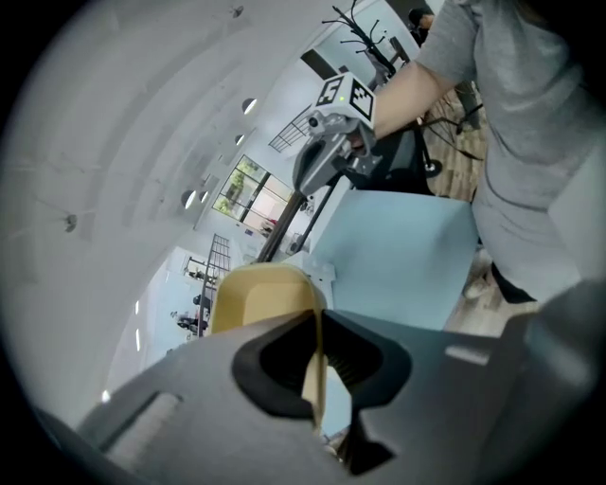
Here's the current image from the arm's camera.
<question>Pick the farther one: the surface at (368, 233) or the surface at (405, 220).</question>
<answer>The surface at (368, 233).</answer>
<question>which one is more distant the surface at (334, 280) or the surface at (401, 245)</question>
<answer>The surface at (334, 280).</answer>
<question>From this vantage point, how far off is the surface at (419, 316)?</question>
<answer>385 millimeters.</answer>
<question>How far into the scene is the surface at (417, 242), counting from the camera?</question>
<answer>500 millimeters.</answer>
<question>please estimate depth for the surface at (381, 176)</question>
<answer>818 millimeters.</answer>
